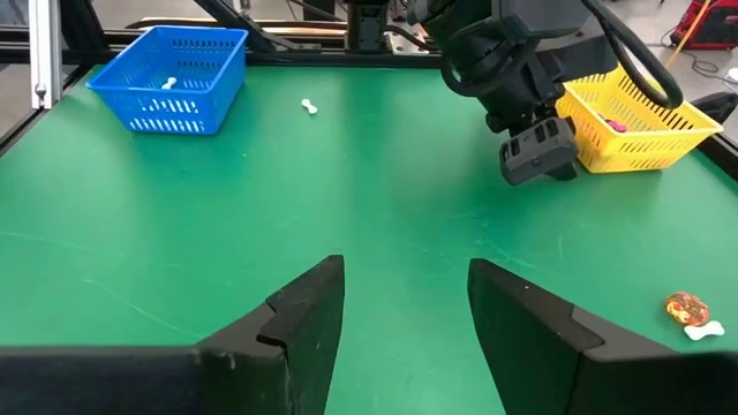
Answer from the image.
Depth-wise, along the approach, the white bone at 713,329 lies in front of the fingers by 110 mm.
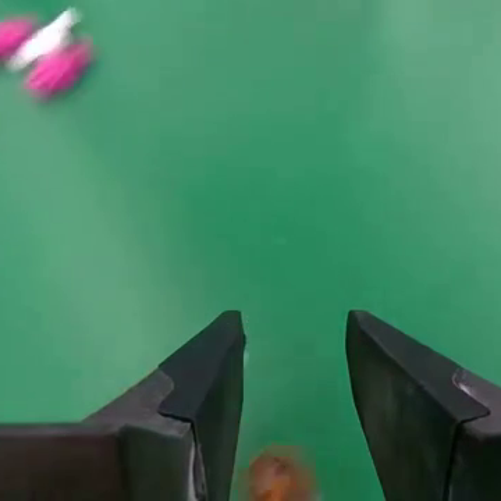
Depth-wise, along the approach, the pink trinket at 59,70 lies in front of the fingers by 159 mm.
